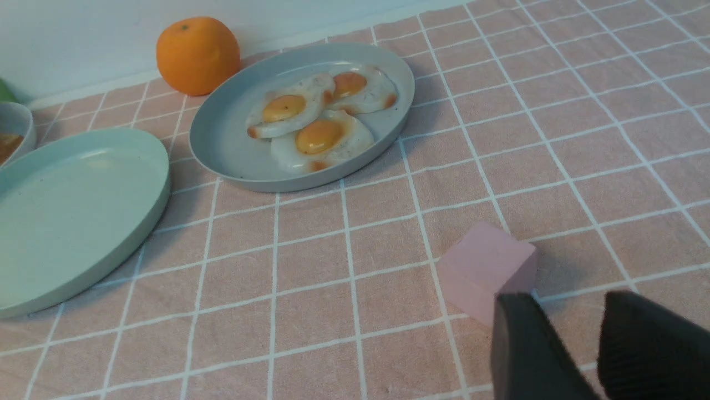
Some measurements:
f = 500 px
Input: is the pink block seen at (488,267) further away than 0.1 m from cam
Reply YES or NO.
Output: YES.
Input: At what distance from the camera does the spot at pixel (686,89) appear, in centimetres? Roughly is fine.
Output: 35 cm.
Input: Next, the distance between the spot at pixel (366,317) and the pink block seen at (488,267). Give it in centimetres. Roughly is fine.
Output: 8 cm.
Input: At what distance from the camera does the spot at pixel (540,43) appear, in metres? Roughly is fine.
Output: 0.43 m.
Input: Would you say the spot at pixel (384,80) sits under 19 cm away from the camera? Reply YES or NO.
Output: NO.
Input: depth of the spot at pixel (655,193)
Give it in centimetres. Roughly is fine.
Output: 30 cm.
